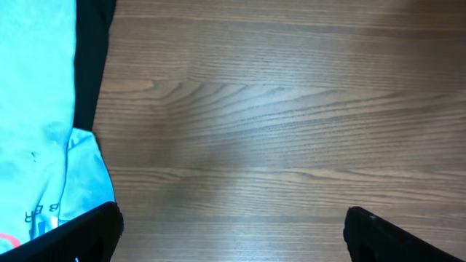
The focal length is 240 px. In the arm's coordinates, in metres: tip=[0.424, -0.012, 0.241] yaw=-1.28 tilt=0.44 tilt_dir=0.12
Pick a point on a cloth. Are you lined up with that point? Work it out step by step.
Cloth: at (55, 184)
Where the gripper would land: (219, 151)
Gap right in the picture: about -0.211 m
Gap up in the picture: about -0.039 m
Picture right, in the arm's axes = (cos(yaw), sin(yaw)) = (cos(-1.28), sin(-1.28)) = (0.287, -0.958)
Picture up, in the arm's axes = (-sin(yaw), cos(yaw)) = (0.958, 0.287)
Move = gap right * picture right + gap up * picture up = -0.211 * (0.287, -0.958) + (-0.039) * (0.958, 0.287) = (-0.098, 0.191) m
New position = tip + move = (0.424, -0.012) + (-0.098, 0.191) = (0.326, 0.179) m
Length of the move = sqrt((-0.098)^2 + 0.191^2) = 0.215 m
Lined up (within 0.02 m)? 0.215 >= 0.02, so no
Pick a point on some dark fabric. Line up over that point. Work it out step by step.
Dark fabric: at (86, 82)
Where the gripper would land: (219, 151)
Gap right in the picture: about -0.178 m
Gap up in the picture: about 0.094 m
Picture right, in the arm's axes = (cos(yaw), sin(yaw)) = (cos(-1.28), sin(-1.28)) = (0.287, -0.958)
Picture up, in the arm's axes = (-sin(yaw), cos(yaw)) = (0.958, 0.287)
Move = gap right * picture right + gap up * picture up = -0.178 * (0.287, -0.958) + 0.094 * (0.958, 0.287) = (0.039, 0.198) m
New position = tip + move = (0.424, -0.012) + (0.039, 0.198) = (0.463, 0.186) m
Length of the move = sqrt(0.039^2 + 0.198^2) = 0.202 m
Lined up to begin with (within 0.02 m)? 0.202 >= 0.02, so no
